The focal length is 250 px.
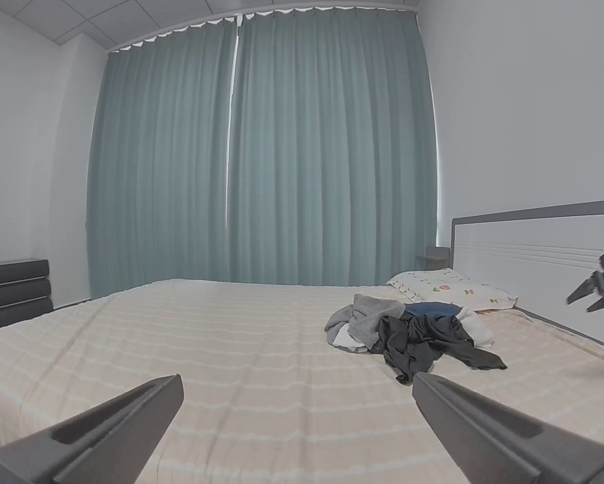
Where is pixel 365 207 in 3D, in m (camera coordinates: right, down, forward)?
(0.491, -0.270, 1.913)

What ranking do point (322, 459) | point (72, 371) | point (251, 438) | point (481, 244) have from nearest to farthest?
1. point (322, 459)
2. point (251, 438)
3. point (72, 371)
4. point (481, 244)

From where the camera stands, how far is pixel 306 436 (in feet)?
1.13

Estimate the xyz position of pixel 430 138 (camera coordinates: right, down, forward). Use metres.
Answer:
(1.042, -0.846, 1.851)

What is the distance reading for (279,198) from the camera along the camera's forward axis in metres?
1.96

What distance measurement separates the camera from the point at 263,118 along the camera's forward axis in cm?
194.8

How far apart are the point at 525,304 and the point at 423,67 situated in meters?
2.02

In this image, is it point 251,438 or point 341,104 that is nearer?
point 251,438

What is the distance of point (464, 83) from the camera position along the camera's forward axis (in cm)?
130.6

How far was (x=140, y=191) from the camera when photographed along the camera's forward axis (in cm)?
206.4

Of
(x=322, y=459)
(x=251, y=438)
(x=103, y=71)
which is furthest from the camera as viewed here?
(x=103, y=71)

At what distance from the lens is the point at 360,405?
42.4 cm

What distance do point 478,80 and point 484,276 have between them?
3.657 feet

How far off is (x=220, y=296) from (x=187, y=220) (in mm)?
1042

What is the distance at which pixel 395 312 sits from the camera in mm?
728

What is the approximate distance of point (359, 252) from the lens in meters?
1.93

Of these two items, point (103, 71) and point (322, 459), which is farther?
point (103, 71)

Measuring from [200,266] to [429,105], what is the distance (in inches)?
92.00

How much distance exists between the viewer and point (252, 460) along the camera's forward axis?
285 mm

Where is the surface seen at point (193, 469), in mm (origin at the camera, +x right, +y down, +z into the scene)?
(-148, 312, 251)

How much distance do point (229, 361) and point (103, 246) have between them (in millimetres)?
2395

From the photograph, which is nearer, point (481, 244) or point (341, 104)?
point (481, 244)

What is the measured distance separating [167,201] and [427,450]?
91.51 inches
